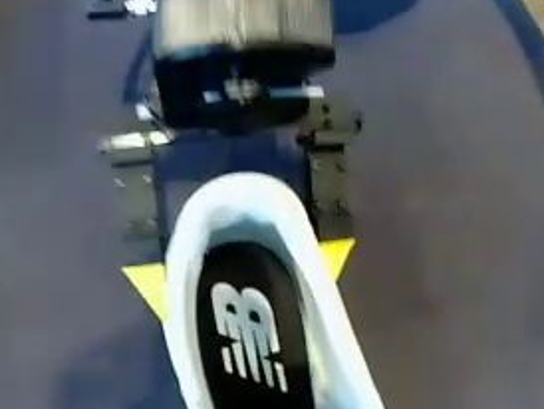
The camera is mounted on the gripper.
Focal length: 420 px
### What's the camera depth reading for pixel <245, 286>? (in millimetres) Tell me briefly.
Maybe 210mm.

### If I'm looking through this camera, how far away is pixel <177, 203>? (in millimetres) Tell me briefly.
Roughly 266mm.

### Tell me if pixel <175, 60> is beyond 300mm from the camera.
No.

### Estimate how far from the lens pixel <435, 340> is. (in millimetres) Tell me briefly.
256mm, roughly.

